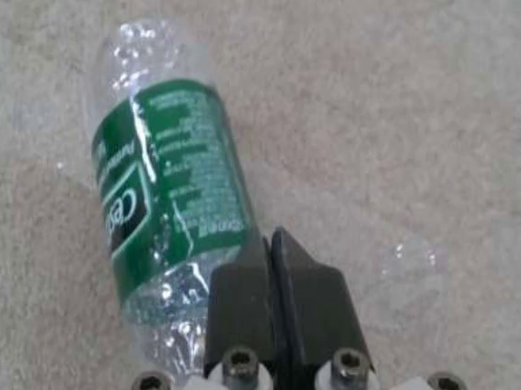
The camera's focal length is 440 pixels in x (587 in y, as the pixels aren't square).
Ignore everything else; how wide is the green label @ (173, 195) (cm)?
roughly 5.5 centimetres

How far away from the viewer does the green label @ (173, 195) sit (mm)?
roughly 164 millimetres

